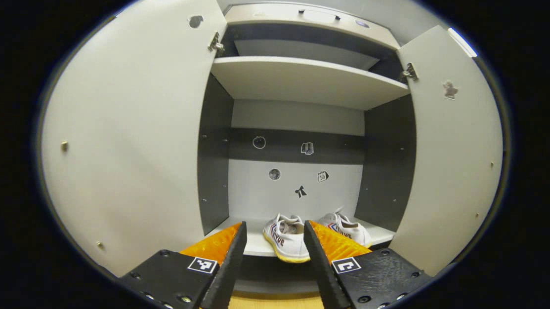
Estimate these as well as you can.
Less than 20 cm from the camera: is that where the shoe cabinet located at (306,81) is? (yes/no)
No
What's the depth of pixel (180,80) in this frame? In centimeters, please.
16.6 cm
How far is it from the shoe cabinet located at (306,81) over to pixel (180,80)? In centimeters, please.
28.6 cm
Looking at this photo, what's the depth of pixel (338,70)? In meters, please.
0.272 m
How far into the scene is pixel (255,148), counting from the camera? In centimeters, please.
49.2 cm
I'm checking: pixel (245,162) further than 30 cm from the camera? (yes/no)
Yes
